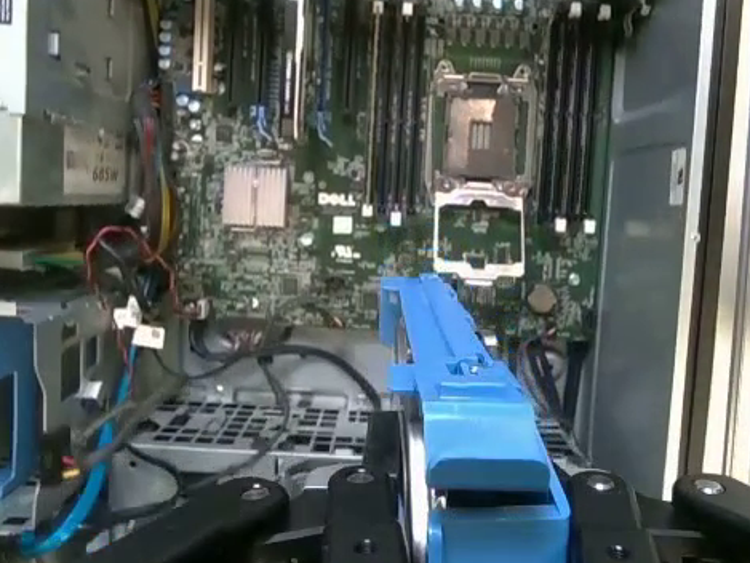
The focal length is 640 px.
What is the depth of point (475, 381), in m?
0.121
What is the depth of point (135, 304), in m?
0.413
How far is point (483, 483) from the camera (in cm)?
9.9
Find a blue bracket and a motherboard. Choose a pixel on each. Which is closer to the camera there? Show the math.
Blue bracket: pixel (498, 538), depth ≈ 9.8 cm
Motherboard: pixel (387, 95), depth ≈ 45.3 cm
Compare the depths: 9.8 < 45.3
Closer: blue bracket
